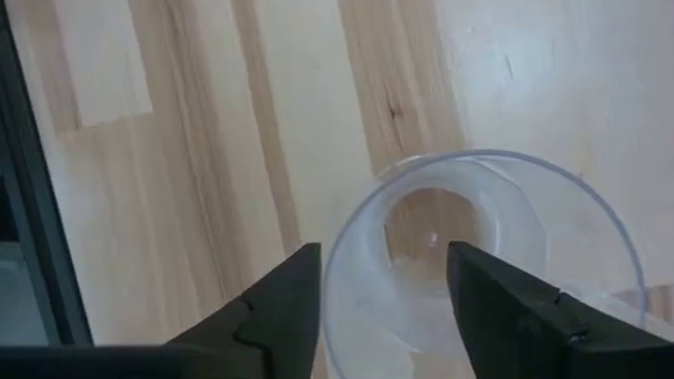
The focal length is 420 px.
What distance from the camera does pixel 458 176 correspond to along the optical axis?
0.569ft

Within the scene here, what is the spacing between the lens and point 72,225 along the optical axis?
0.622ft

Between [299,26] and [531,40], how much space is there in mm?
95

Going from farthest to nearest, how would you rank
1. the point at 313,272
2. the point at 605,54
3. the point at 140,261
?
the point at 140,261, the point at 605,54, the point at 313,272

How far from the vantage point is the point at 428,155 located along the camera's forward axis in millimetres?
174

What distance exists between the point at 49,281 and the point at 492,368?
195 millimetres

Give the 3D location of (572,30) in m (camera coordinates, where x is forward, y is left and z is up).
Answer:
(0.164, -0.095, 0.064)

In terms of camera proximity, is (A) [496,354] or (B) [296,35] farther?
(B) [296,35]

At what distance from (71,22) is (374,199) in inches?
6.01

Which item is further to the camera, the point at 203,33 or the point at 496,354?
the point at 203,33

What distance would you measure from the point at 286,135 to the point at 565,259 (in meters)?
0.129

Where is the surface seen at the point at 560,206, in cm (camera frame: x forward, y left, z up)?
(17.1, -9.3, -0.7)

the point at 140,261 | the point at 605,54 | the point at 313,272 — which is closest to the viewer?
the point at 313,272

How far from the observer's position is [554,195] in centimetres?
17.1

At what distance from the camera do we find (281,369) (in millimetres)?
66

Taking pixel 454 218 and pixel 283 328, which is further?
pixel 454 218

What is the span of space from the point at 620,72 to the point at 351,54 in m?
0.109

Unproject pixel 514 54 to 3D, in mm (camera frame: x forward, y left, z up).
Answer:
(166, -72, 55)

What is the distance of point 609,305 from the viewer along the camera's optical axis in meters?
0.173

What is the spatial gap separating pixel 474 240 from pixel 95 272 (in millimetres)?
170

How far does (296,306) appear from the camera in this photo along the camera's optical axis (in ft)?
0.248

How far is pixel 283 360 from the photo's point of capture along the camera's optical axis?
0.068 metres

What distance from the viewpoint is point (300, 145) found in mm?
178
